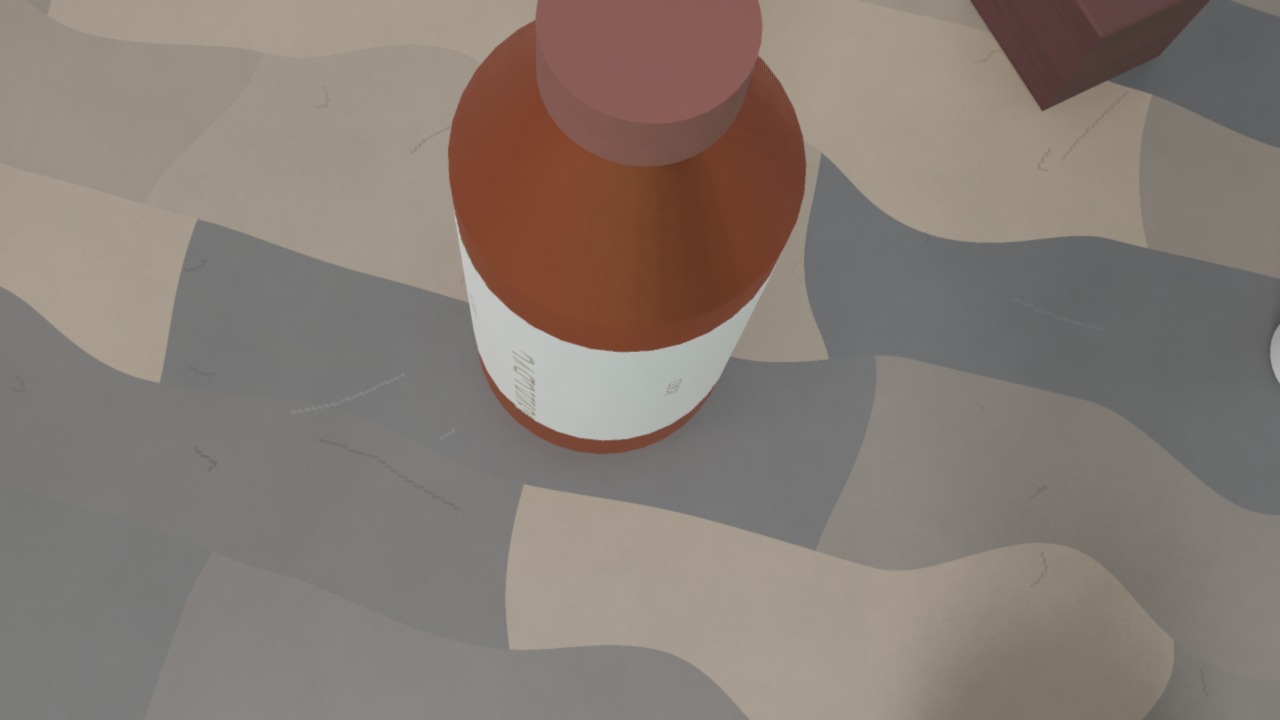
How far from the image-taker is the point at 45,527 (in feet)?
0.91

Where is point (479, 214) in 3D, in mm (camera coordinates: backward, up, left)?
(-199, 23, 25)

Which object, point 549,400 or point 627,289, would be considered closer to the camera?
point 627,289

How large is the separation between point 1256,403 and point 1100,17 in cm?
10.0

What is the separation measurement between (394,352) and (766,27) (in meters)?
0.12

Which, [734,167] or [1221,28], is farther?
[1221,28]

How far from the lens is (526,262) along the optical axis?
196 mm

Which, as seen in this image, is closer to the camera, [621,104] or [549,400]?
[621,104]

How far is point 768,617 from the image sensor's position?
283mm

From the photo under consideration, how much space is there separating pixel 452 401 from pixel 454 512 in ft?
0.08

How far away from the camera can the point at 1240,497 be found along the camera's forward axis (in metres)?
0.30

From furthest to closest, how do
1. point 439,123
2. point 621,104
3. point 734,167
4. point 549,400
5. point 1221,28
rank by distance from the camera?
point 1221,28 → point 439,123 → point 549,400 → point 734,167 → point 621,104

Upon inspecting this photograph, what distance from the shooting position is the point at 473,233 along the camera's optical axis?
0.659 feet

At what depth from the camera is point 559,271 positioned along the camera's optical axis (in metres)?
0.19

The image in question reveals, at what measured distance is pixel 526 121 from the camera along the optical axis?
186mm

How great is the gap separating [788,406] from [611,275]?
0.11 metres

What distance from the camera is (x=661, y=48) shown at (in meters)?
0.17

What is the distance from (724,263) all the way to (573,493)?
10.5 cm

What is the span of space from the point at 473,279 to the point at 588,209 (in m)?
0.04

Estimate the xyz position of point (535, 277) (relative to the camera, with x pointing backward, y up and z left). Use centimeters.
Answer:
(-19.7, 1.3, 1.6)

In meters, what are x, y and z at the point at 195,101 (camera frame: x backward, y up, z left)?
(-0.307, 0.062, 0.107)

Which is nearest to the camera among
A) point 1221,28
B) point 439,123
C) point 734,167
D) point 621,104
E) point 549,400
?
point 621,104

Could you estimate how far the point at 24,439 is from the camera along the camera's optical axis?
0.28 metres
